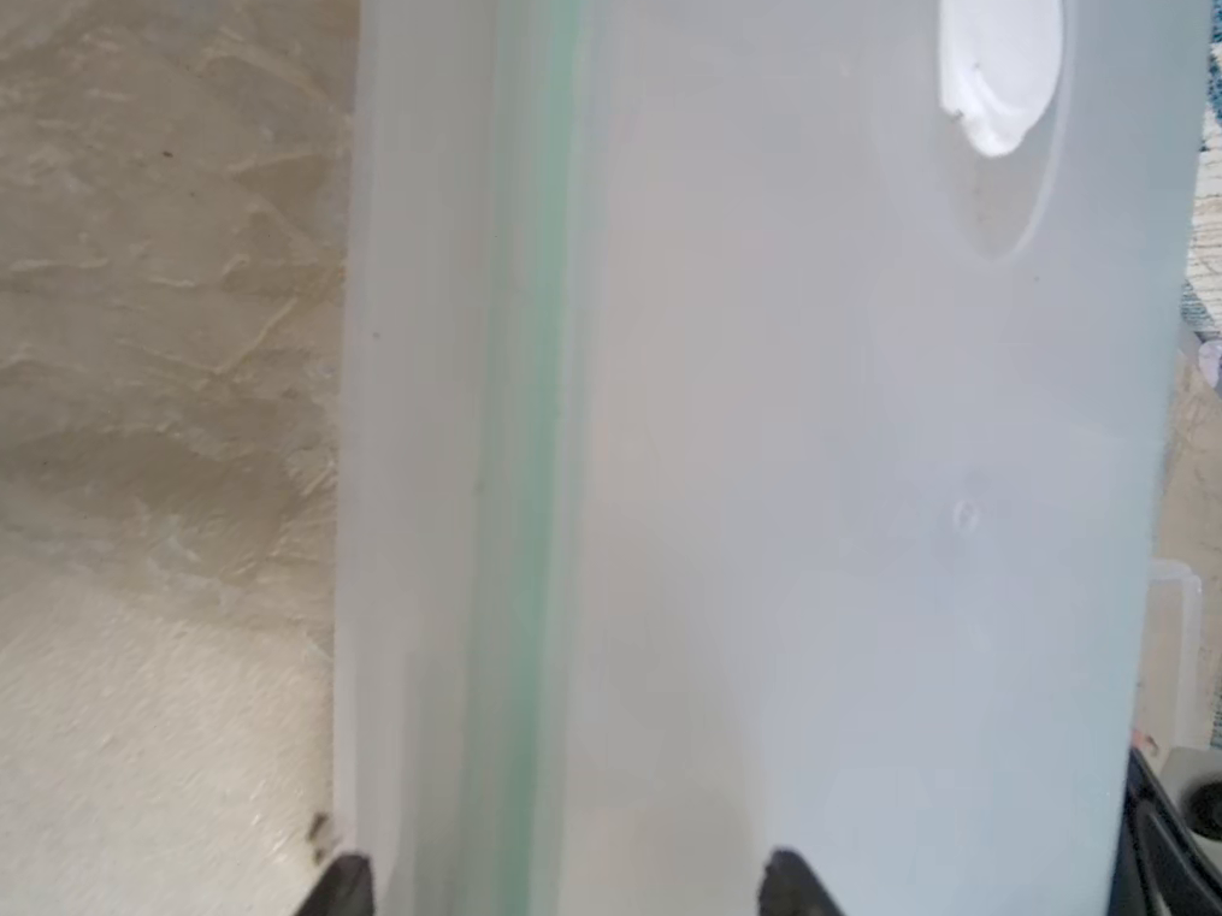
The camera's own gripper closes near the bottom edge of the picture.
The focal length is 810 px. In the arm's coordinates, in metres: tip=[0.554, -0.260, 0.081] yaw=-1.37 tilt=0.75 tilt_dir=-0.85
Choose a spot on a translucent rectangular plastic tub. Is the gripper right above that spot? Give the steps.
Translucent rectangular plastic tub: pixel (765, 328)
Where the gripper would land: (571, 887)
Error right in the image: about 0.024 m
Error up in the image: about 0.062 m
Image right, in the arm's axes = (cos(yaw), sin(yaw)) = (cos(-1.37), sin(-1.37)) = (0.199, -0.980)
Image up, in the arm's axes = (-sin(yaw), cos(yaw)) = (0.980, 0.199)
Move = error right * image right + error up * image up = 0.024 * (0.199, -0.980) + 0.062 * (0.980, 0.199) = (0.066, -0.011) m
Target = tip + move = (0.554, -0.260) + (0.066, -0.011) = (0.620, -0.271) m
Distance to move = sqrt(0.066^2 + (-0.011)^2) = 0.067 m
Lined up (within 0.02 m)? 0.067 >= 0.02, so no
